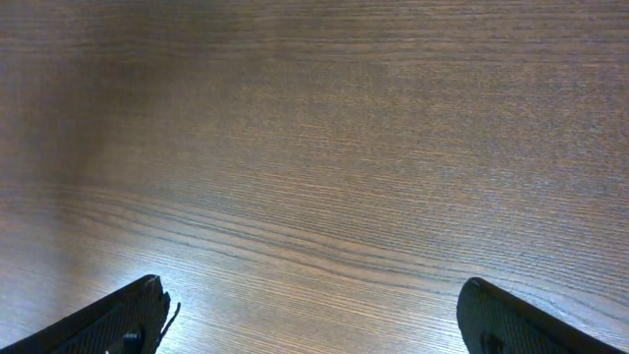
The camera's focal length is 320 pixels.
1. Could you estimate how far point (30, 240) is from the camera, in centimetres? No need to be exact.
35 cm
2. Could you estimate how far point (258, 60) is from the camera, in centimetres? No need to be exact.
27 cm
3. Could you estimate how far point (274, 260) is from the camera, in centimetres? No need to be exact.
27 cm
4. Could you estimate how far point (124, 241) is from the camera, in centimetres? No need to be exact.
31 cm
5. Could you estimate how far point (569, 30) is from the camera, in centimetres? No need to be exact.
21 cm
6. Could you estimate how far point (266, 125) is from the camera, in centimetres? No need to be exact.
27 cm
